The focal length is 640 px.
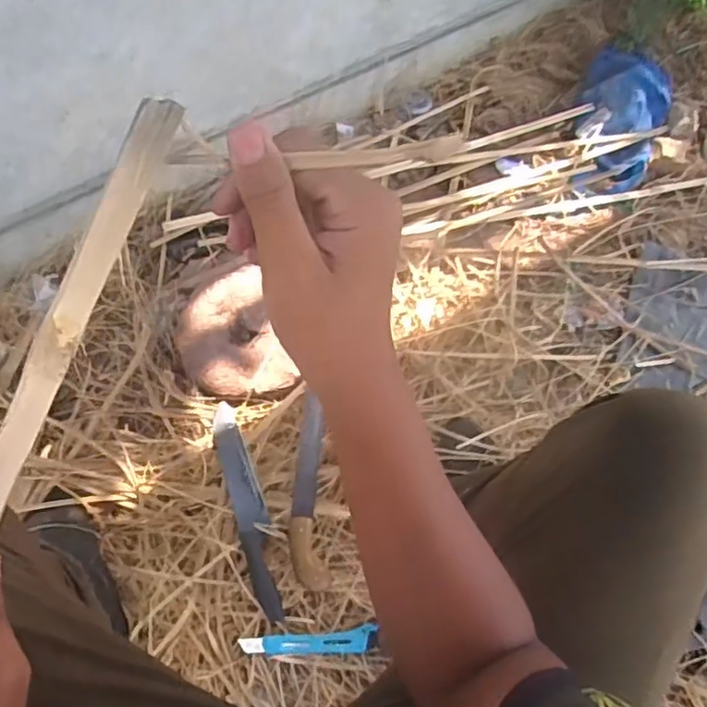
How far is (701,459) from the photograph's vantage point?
435mm

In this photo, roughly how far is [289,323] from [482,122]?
44.89 inches

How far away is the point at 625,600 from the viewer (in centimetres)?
43.5

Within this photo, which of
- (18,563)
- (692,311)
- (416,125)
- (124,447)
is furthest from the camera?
(416,125)

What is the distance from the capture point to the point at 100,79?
940 mm

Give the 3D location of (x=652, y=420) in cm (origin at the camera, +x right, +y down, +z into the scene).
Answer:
(20.8, 4.9, 45.5)

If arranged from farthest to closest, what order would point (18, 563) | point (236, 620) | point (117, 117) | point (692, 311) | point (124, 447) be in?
point (692, 311), point (117, 117), point (124, 447), point (236, 620), point (18, 563)

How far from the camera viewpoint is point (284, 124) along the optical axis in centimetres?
116.8

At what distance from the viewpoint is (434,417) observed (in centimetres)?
99.0

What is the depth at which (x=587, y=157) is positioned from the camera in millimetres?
1310

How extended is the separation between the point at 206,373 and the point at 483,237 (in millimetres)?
570

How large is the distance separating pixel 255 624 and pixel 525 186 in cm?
92.1

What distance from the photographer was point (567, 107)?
1352 millimetres

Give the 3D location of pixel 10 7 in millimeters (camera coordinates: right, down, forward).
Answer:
(-413, -409, 799)

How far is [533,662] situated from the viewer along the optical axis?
367 mm

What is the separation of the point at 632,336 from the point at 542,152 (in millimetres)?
431

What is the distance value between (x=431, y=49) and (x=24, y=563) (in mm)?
1221

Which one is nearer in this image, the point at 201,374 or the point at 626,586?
the point at 626,586

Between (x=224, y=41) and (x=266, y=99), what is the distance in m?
0.13

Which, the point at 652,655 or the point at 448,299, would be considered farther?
the point at 448,299

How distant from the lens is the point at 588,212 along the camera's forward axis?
48.68 inches

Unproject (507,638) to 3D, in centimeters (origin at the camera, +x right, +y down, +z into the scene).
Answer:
(9.2, 17.0, 36.9)

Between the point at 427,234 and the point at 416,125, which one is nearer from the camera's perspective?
the point at 427,234
